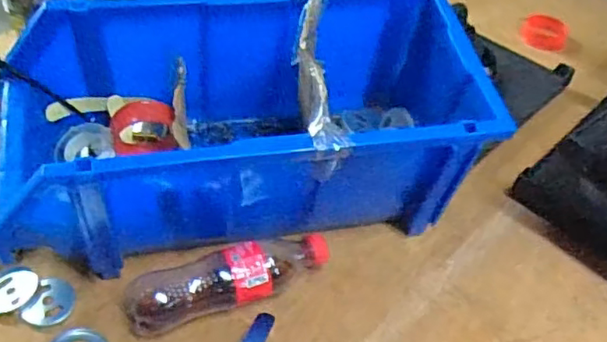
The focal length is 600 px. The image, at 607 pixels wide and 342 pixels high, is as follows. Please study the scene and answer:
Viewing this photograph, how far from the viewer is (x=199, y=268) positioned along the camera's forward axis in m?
0.573

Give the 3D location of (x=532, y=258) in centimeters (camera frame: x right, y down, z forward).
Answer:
(23.9, 9.2, 63.4)

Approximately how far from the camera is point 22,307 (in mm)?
541

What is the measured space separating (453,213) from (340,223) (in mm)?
155

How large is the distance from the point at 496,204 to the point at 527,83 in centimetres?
23.2

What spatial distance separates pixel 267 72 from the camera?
64.0cm

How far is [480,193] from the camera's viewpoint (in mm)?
706

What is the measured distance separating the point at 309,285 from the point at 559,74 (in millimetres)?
496

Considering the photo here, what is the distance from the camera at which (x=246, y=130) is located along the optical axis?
68.1 centimetres

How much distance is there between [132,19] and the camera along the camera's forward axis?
22.22 inches

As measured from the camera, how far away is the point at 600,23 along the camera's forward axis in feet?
3.197

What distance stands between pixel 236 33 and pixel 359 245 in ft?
0.831

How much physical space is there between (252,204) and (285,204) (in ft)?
0.113

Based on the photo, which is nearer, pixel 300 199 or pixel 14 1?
pixel 300 199

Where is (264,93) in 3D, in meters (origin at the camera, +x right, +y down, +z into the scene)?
(-0.043, -0.085, 0.658)

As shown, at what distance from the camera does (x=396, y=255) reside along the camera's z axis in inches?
24.82

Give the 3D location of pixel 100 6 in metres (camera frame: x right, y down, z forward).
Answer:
(-0.186, -0.150, 0.539)

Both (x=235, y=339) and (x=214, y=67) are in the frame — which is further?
(x=214, y=67)

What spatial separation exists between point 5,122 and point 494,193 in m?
0.533

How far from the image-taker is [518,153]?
30.66 inches

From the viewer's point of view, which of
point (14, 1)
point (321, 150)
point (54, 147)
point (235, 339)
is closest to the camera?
point (321, 150)

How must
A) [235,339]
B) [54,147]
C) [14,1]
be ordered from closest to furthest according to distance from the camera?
[235,339] < [54,147] < [14,1]
